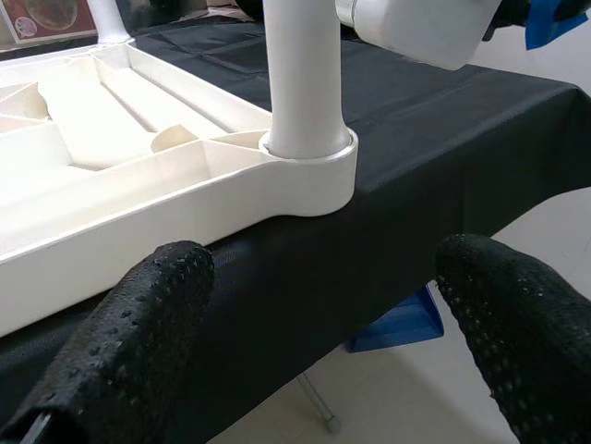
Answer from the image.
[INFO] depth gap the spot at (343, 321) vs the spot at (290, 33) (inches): 3.3
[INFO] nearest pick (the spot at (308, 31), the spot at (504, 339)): spot at (504, 339)
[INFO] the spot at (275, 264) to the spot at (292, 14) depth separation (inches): 1.8
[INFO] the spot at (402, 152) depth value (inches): 11.8
